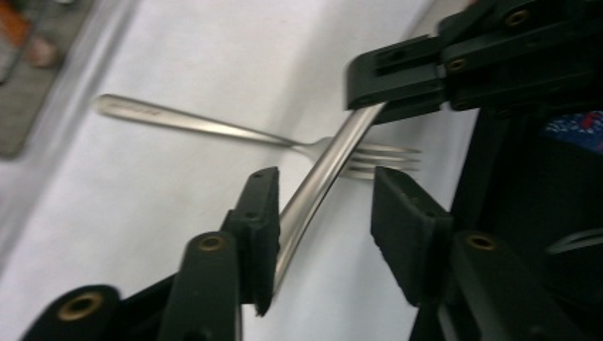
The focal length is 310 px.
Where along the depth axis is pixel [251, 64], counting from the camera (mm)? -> 197 mm.
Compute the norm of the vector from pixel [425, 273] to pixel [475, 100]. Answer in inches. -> 3.6 in.
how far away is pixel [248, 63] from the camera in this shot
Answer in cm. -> 19.7 cm.
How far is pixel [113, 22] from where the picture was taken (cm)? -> 19.2 cm.
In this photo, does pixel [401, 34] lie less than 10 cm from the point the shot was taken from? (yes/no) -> No.
